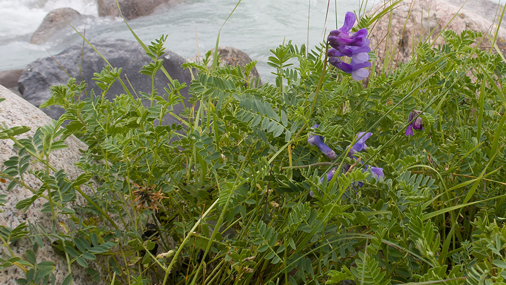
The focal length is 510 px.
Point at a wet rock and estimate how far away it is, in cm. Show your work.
Location: (93, 65)
Opposite edges: (18, 80), (190, 71)
Apparent size = √((190 - 18)² + (80 - 71)²) = 172 px
True size ≈ 83.4 cm
Depth = focal length · true size / apparent size = 510 · 83.4 / 172 = 247.3 cm
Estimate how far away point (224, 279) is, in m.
0.89
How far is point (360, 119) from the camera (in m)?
0.99
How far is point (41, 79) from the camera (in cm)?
248.8
